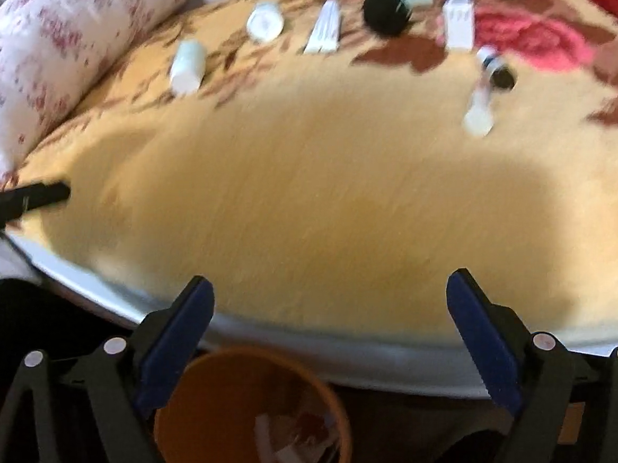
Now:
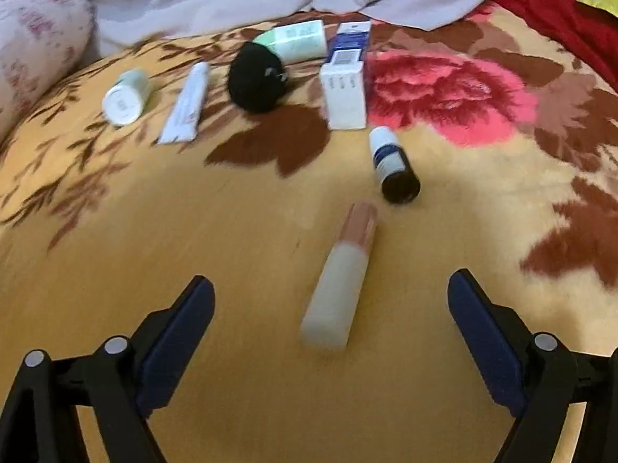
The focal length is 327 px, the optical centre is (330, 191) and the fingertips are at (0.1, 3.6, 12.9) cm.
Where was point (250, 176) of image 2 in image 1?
[391, 72]
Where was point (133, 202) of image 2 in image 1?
[291, 86]
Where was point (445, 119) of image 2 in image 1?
[527, 53]
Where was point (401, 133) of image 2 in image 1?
[499, 55]
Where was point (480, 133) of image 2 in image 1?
[552, 64]
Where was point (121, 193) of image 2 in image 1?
[276, 81]
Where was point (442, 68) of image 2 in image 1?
[523, 22]
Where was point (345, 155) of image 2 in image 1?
[460, 64]
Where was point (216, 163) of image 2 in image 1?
[360, 65]
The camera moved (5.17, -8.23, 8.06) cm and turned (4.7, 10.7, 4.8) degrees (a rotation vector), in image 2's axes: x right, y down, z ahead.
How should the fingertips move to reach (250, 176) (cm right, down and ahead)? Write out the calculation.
Match in image 1: (391, 72)
Lens distortion: too large to triangulate
Depth by eye ≈ 23.3 cm
Right of the camera = (x - centre x) * depth / focal length = (250 - 330) * 23.3 / 327 = -5.7 cm
Down from the camera = (y - centre y) * depth / focal length = (176 - 191) * 23.3 / 327 = -1.1 cm
From the fingertips = (right, down, depth) - fingertips = (-5.7, -1.1, 23.3) - (0.1, 3.6, 12.9) = (-5.8, -4.7, 10.4) cm
Between the fingers? no
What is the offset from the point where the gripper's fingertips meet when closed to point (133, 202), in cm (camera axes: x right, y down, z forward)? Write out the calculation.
Match in image 1: (291, 86)
Lens distortion: too large to triangulate
Depth by eye ≈ 22.1 cm
Right of the camera ≈ -15.3 cm
Down from the camera ≈ 0.9 cm
From the fingertips = (right, down, depth) - fingertips = (-15.3, 0.9, 22.1) - (0.1, 3.6, 12.9) = (-15.4, -2.7, 9.2) cm
Between the fingers? no
